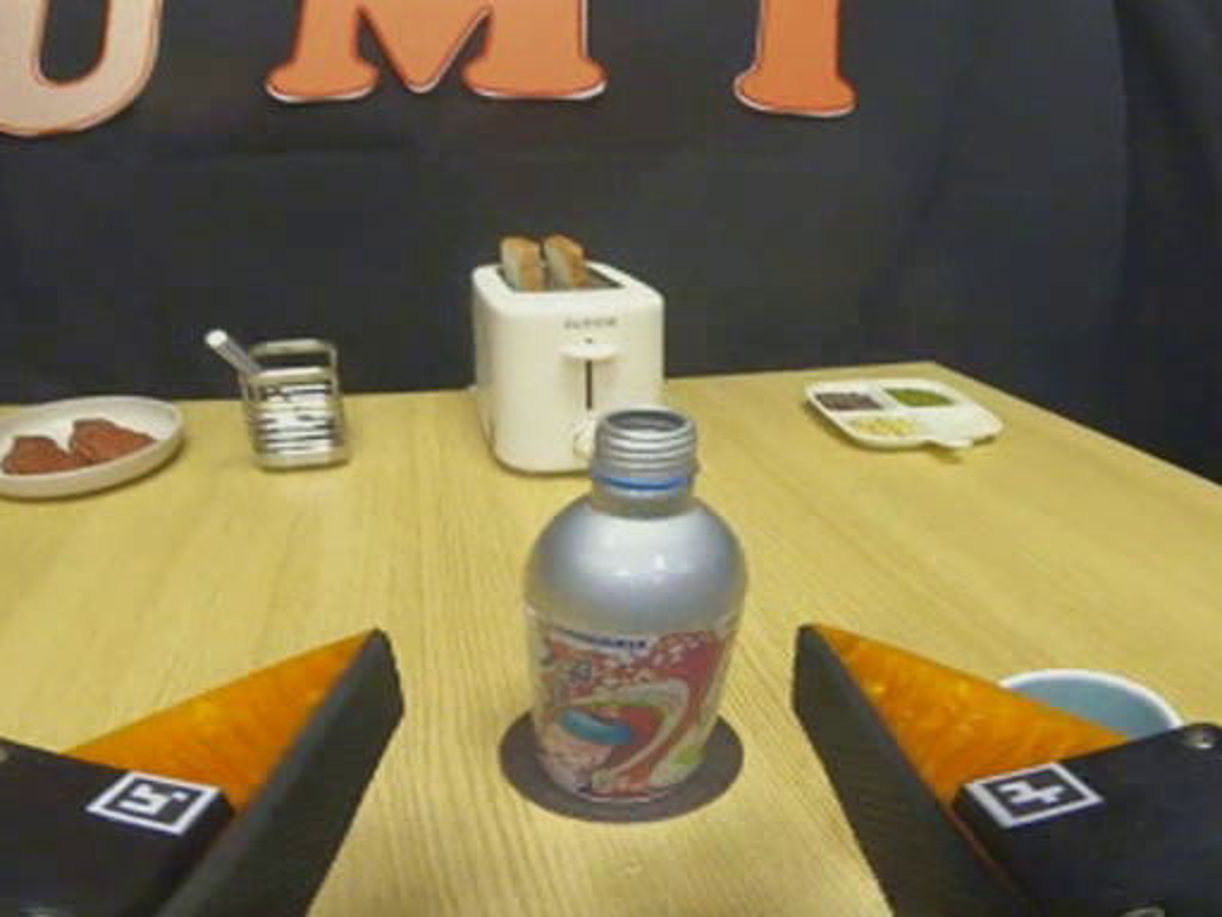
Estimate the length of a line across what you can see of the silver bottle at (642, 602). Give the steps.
True span ≈ 6.2 cm
Edge pixels: (526, 602), (745, 602)
Apparent span = 745 - 526 = 219 px
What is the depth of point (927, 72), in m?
0.780
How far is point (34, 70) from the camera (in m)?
0.607
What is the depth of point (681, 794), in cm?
24.2
